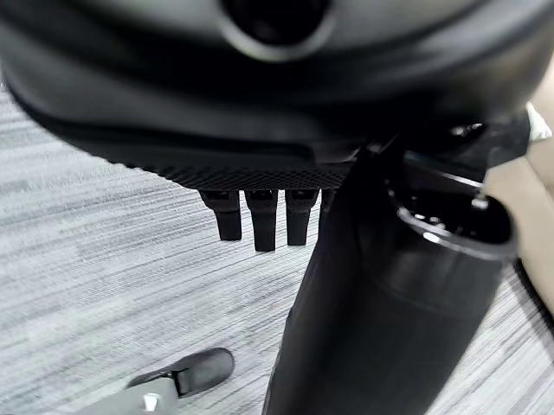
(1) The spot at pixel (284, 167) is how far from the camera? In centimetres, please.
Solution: Roughly 7.2 cm.
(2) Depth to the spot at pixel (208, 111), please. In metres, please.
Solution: Roughly 0.064 m.
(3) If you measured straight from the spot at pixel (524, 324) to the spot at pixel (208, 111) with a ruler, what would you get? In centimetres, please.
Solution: Roughly 122.9 cm.
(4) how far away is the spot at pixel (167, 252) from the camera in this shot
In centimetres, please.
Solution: Roughly 58.9 cm.
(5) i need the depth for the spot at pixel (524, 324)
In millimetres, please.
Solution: Roughly 890 mm.
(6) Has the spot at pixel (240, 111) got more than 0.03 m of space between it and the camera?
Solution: Yep.
